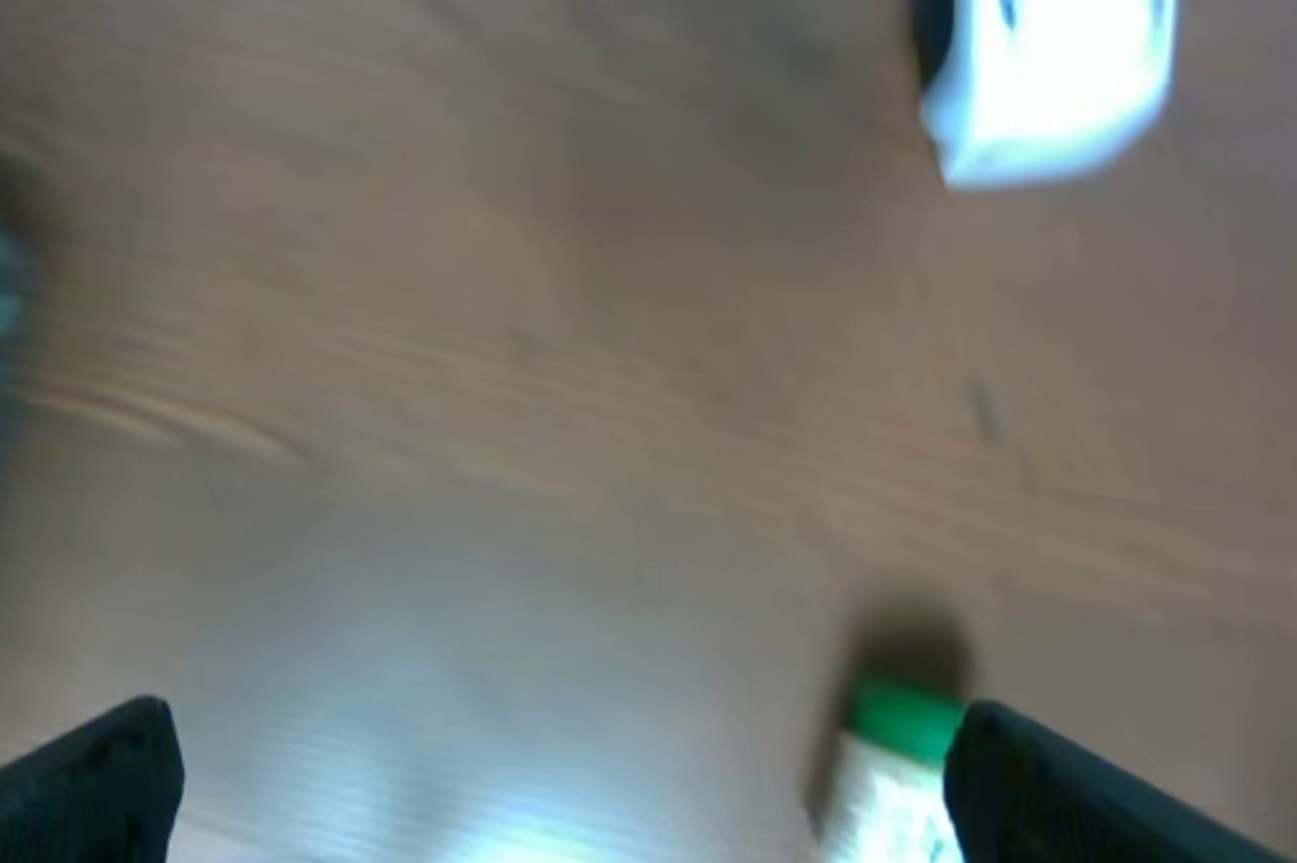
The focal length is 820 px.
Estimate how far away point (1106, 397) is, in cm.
40.4
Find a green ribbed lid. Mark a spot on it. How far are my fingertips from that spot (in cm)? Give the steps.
Where the fingertips would meet: at (548, 745), depth ≈ 9.5 cm
Green ribbed lid: at (907, 720), depth ≈ 33.9 cm
Forward = object depth − fingertip depth = 33.9 − 9.5 = 24.4 cm
Right of the fingertips ≈ 14.6 cm
Down from the fingertips ≈ 7.6 cm
Straight-line distance = √(forward² + right² + down²) = √(24.4² + 14.6² + 7.6²) = 29.4 cm
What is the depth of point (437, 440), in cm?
39.3
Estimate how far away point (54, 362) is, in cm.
39.0
